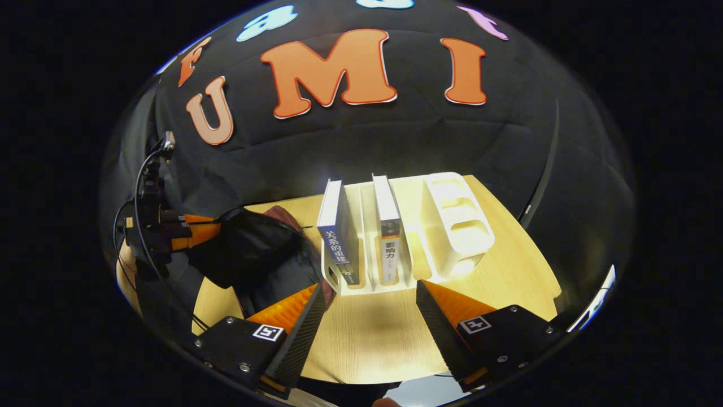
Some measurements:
[request] From this vantage point, how far off is the spot at pixel (334, 288)? Roughly is fine.
[reply] 0.37 m
[request] Tell me which of the spot at pixel (365, 310) and the spot at pixel (256, 178) is more distant from the lens.
[reply] the spot at pixel (256, 178)
[request] Is the spot at pixel (305, 221) at a shallower depth than the spot at pixel (368, 131)? True or false?
[reply] false
[request] How far does the spot at pixel (334, 288) sit from the spot at pixel (305, 221)? Roughly is fine.
[reply] 0.34 m
[request] What's the distance to the spot at pixel (471, 255) from the camera position? Roughly is fine.
[reply] 0.30 m
[request] Compute the norm of the vector from the spot at pixel (471, 255) to the spot at pixel (329, 321). Roughly is fine.
[reply] 0.35 m
[request] Find the distance between the spot at pixel (329, 321) and the camera. Roughly is fine.
[reply] 0.34 m
